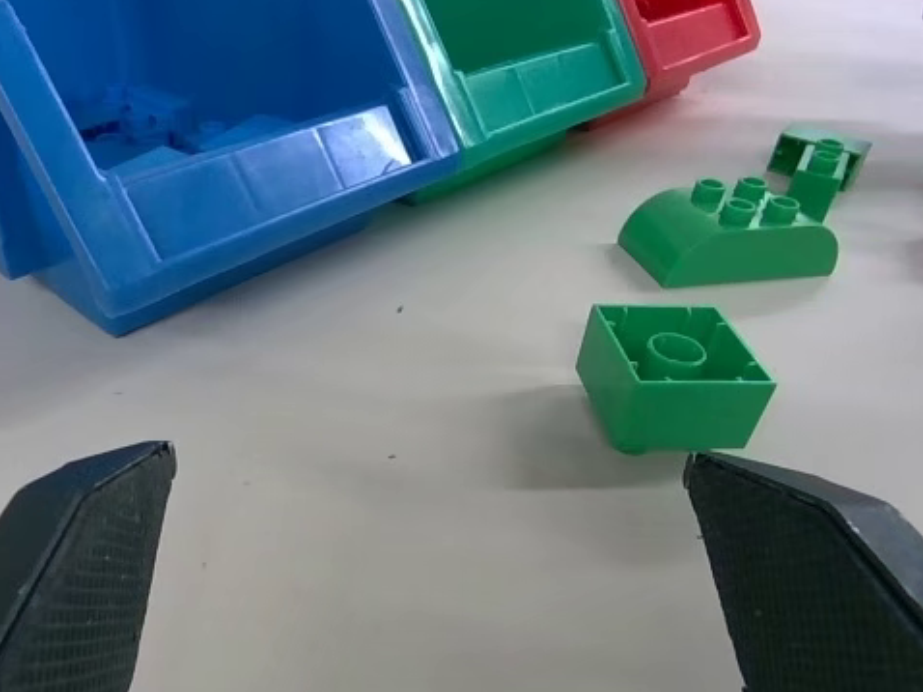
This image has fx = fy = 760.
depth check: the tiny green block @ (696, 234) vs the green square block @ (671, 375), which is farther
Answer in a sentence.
That's the tiny green block.
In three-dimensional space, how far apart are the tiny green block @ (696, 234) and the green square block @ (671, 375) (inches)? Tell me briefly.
approx 3.3 inches
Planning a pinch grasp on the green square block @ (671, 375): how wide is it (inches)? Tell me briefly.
1.6 inches or so.
